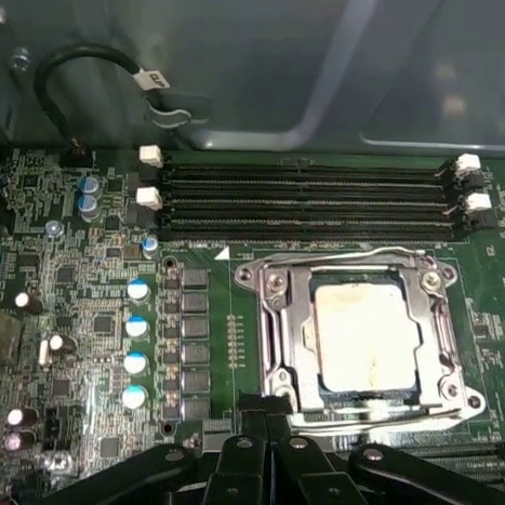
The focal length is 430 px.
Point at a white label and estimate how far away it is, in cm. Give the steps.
Location: (150, 80)
Edges: (135, 80), (167, 80)
Apparent size = 167 - 135 = 32 px
Actual size ≈ 1.2 cm
Distance from the camera = focal length × actual size / apparent size = 430 × 1.2 / 32 = 16.1 cm
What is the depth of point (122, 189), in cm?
19.7
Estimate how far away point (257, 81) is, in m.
0.17
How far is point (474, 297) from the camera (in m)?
0.20
